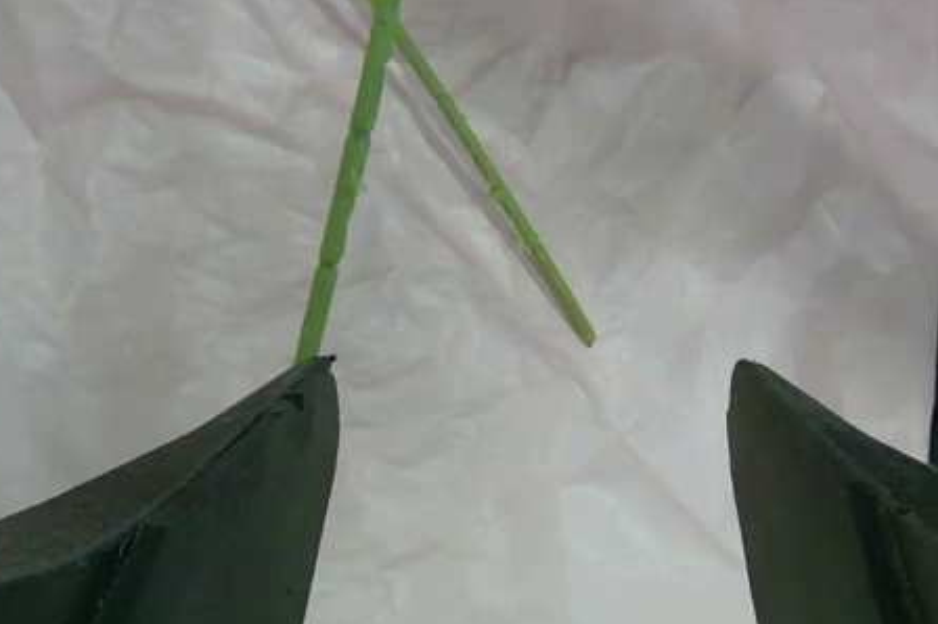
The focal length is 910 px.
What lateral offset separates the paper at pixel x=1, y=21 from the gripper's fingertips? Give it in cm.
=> 13.4 centimeters left
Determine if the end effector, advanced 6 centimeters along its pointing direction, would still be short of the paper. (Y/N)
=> Y
